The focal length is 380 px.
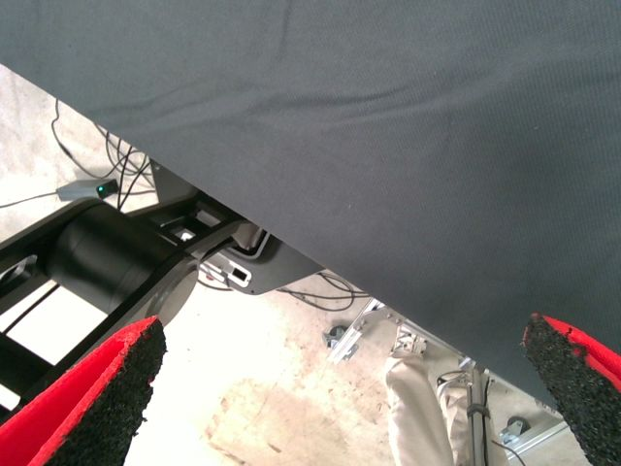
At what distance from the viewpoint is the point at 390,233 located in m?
0.17

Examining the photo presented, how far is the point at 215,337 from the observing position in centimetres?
170.3

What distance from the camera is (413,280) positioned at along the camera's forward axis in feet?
0.60

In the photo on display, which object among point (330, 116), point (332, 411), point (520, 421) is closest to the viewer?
point (330, 116)

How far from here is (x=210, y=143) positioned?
0.18 m

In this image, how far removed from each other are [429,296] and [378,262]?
3.0 cm

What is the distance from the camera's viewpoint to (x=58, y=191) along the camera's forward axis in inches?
58.46

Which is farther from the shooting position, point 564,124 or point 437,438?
point 437,438

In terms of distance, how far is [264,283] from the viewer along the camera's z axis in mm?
990

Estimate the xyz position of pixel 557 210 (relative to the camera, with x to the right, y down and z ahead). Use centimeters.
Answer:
(9.7, -1.2, 14.7)

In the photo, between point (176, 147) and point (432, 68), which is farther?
point (176, 147)

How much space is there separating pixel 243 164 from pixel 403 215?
0.261 ft

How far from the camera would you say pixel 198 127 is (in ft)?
0.59

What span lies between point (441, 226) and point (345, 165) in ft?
0.16

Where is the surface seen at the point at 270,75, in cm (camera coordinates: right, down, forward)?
(-1.8, -6.9, 15.7)

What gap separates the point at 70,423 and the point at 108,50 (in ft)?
0.57

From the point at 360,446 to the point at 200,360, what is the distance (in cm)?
86.5

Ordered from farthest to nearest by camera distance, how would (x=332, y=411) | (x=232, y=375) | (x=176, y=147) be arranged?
(x=232, y=375)
(x=332, y=411)
(x=176, y=147)

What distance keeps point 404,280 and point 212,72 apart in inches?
5.15

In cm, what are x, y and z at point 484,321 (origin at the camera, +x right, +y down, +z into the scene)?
(8.3, 4.0, 18.0)

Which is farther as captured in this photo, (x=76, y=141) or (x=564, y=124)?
(x=76, y=141)

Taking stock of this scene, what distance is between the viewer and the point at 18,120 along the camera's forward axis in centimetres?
148.3

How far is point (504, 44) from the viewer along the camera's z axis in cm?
12.7
